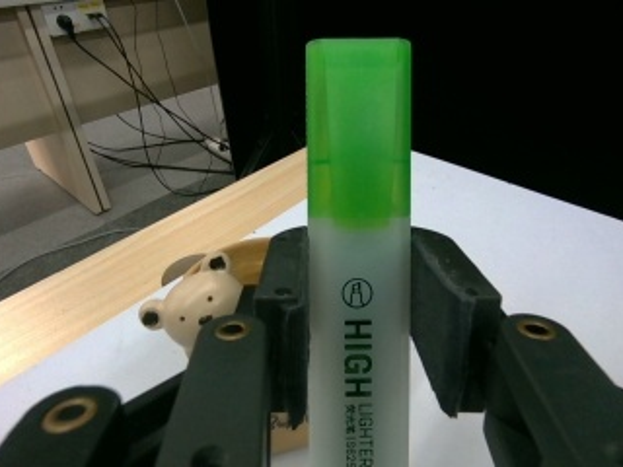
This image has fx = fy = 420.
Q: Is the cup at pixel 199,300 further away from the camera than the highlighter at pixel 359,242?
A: yep
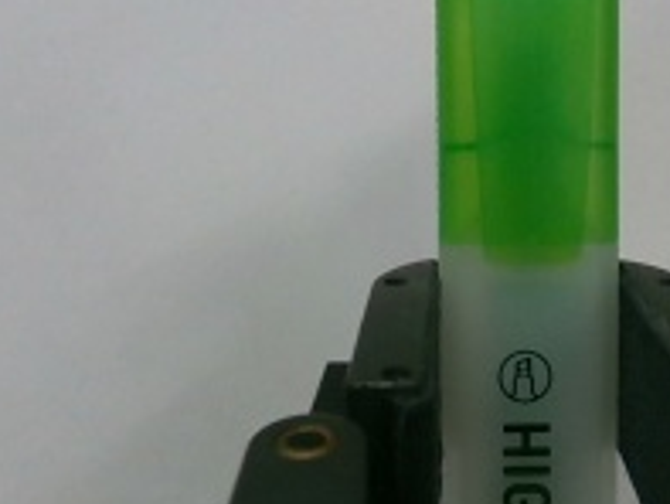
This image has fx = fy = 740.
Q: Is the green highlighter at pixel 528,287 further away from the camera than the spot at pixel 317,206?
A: nope
